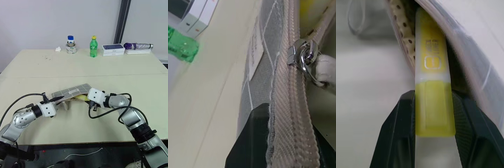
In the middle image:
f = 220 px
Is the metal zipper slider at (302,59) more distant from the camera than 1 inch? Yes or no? Yes
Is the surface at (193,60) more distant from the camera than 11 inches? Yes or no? Yes
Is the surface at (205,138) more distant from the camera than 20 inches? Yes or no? No
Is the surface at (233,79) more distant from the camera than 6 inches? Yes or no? Yes
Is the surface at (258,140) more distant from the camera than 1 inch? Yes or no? Yes
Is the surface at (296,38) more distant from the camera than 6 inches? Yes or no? No
